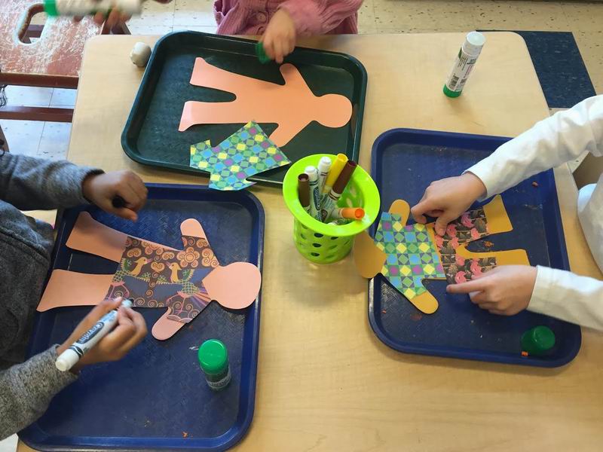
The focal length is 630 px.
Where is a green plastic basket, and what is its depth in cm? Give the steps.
Position in the image: (323, 233)
Opposite edges: (310, 260), (358, 166)
Apparent span = √((358 − 310)² + (260 − 166)²) = 106 px
Actual span ≈ 13.9 cm
Distance = focal length × actual span / apparent span = 630 × 13.9 / 106 = 82.6 cm
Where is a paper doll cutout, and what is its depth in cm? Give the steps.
Position in the image: (154, 276)
Opposite edges: (53, 271), (259, 283)
Apparent span = √((259 − 53)² + (283 − 271)²) = 206 px
Actual span ≈ 29.0 cm
Distance = focal length × actual span / apparent span = 630 × 29.0 / 206 = 88.7 cm
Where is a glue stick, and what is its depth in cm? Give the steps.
Position in the image: (464, 64)
Opposite edges: (448, 96), (479, 32)
Apparent span = √((479 − 448)² + (96 − 32)²) = 71 px
Actual span ≈ 11.3 cm
Distance = focal length × actual span / apparent span = 630 × 11.3 / 71 = 100.3 cm
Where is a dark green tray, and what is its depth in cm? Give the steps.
Position in the image: (239, 59)
Opposite edges: (133, 106), (365, 93)
Apparent span = √((365 − 133)² + (106 − 93)²) = 232 px
Actual span ≈ 39.0 cm
Distance = focal length × actual span / apparent span = 630 × 39.0 / 232 = 105.9 cm
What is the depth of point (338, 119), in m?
1.040
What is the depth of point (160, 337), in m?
0.850
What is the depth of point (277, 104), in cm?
104.7
